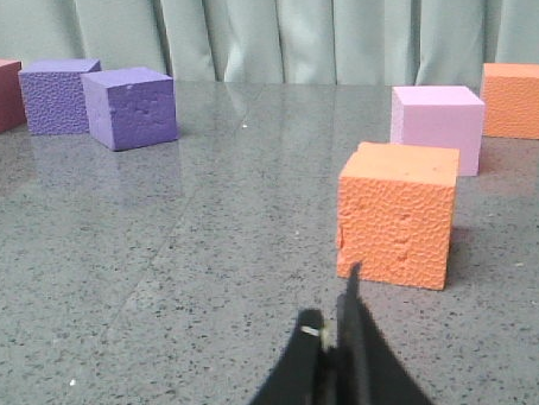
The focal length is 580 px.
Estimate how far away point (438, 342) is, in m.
0.27
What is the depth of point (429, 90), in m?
0.48
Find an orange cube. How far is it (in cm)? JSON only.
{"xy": [397, 188], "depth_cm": 29.5}
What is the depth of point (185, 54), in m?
0.76
